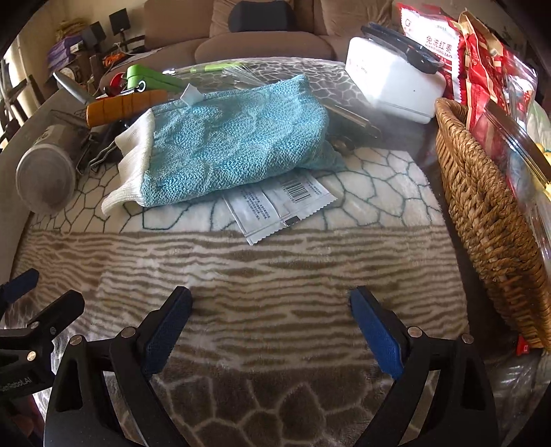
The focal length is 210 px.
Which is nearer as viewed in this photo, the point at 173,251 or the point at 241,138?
the point at 173,251

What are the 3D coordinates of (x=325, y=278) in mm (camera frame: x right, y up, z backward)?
(32, -29, -118)

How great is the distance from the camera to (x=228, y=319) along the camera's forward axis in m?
0.106

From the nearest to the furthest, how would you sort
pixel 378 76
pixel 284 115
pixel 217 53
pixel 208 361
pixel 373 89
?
pixel 208 361, pixel 284 115, pixel 378 76, pixel 373 89, pixel 217 53

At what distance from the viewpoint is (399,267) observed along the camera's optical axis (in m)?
0.119

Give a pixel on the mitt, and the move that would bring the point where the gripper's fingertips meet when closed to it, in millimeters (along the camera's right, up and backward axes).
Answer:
[234,137], offset (-30, 110, -29)

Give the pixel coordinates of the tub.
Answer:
(45, 177)

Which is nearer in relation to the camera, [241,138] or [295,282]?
[295,282]

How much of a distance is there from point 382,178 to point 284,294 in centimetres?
12.8

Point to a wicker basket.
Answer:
(488, 213)

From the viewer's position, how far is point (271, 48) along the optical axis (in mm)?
678

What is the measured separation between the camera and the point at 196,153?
0.151 metres

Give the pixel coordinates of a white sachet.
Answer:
[279, 206]

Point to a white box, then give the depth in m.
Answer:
(393,79), 0.185 m

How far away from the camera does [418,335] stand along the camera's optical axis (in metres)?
0.063

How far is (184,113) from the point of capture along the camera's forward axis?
0.513 ft

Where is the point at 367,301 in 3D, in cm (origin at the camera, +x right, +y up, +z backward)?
(4.8, -3.6, -9.3)

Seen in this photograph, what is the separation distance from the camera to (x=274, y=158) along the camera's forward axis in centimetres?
13.3

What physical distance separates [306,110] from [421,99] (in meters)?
0.193

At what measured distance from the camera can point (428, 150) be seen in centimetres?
19.4

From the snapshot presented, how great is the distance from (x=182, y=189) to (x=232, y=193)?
0.038 metres

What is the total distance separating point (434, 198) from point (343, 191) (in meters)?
0.095
